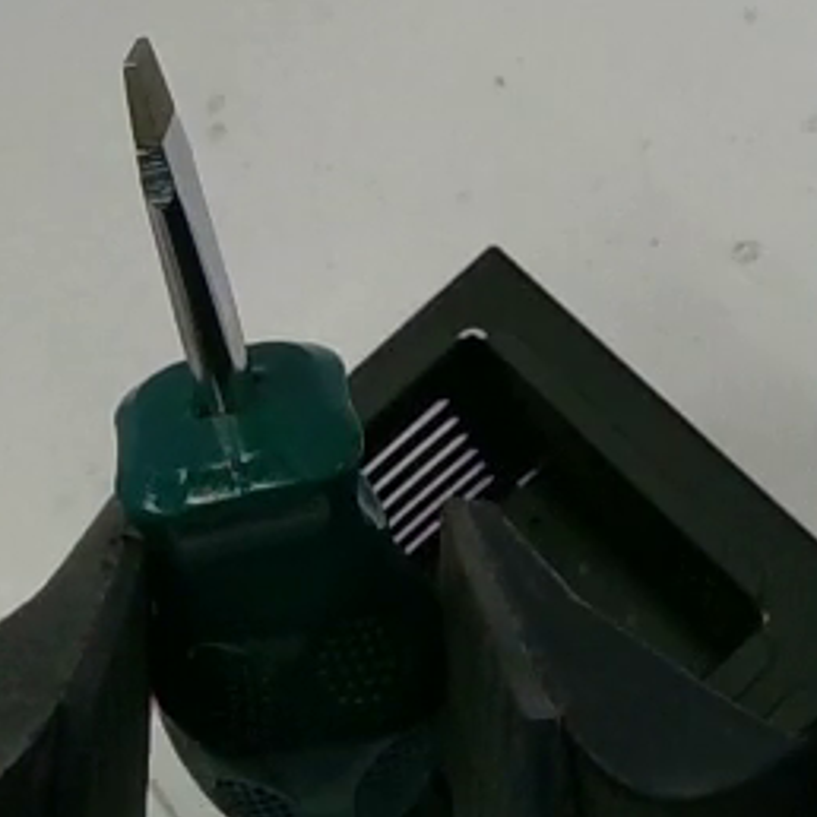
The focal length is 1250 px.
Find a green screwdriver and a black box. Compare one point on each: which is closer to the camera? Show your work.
Green screwdriver: at (254, 514), depth ≈ 12.2 cm
Black box: at (555, 403), depth ≈ 23.2 cm
Depths: 12.2 < 23.2
Answer: green screwdriver
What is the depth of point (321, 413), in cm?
12.7
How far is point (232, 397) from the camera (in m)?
0.127
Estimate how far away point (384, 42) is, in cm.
42.5
